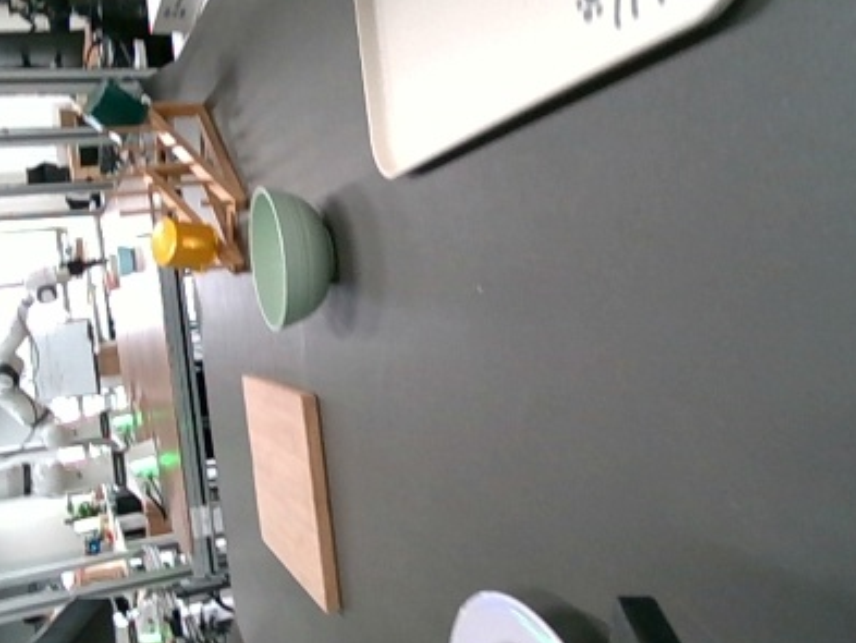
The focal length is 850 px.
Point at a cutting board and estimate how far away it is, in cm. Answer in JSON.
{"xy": [282, 413], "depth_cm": 99.2}
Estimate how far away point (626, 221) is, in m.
0.380
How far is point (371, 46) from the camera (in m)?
0.621
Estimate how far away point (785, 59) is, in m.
0.288
